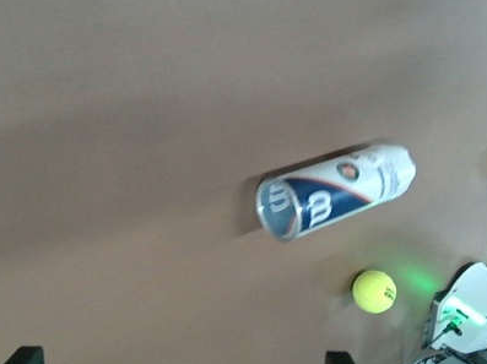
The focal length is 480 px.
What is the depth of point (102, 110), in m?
0.418
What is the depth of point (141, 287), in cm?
52.5
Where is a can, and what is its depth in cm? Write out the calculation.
Position in the image: (334, 194)
Edges: (324, 160), (346, 217)
Span in the image = sqrt((346 - 324)^2 + (217 - 160)^2) = 61 px
Actual span ≈ 7.4 cm
Distance from the camera = focal length * actual span / span in the image = 480 * 7.4 / 61 = 58.2 cm
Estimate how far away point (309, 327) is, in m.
0.758
